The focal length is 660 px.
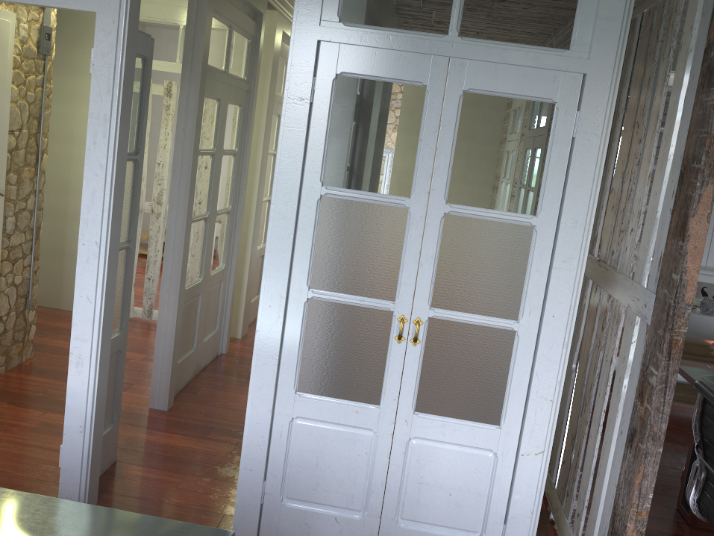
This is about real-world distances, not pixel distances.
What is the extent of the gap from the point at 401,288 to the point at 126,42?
1.51 meters

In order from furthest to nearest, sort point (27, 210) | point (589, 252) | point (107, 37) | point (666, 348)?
point (27, 210) → point (589, 252) → point (107, 37) → point (666, 348)

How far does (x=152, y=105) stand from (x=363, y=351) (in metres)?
7.46

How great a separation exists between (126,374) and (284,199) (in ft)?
8.58

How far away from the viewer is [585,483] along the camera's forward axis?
307 centimetres

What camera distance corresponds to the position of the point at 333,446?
285 cm

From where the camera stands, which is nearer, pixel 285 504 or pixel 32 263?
pixel 285 504

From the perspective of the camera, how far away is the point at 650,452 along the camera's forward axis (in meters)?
2.42

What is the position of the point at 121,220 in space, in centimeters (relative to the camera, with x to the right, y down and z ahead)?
(-112, -23, 315)

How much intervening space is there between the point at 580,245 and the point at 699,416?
92 cm

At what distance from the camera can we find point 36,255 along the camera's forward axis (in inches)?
180

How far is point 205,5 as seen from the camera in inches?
147

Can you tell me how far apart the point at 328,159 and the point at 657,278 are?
1.35 meters

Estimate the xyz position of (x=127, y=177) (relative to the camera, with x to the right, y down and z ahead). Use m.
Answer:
(-1.09, -0.43, 3.13)

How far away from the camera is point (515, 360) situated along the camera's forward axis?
8.85 feet

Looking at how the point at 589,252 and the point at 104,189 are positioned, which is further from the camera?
the point at 589,252

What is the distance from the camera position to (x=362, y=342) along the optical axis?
277cm

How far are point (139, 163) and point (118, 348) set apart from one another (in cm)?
92

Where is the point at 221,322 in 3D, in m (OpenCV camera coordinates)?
(-1.07, 0.43, 5.25)

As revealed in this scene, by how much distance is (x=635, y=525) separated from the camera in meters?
2.47

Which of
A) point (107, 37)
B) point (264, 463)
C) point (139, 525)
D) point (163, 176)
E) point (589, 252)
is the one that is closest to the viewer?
point (139, 525)

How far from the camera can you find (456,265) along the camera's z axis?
2.67 metres

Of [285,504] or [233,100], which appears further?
[233,100]
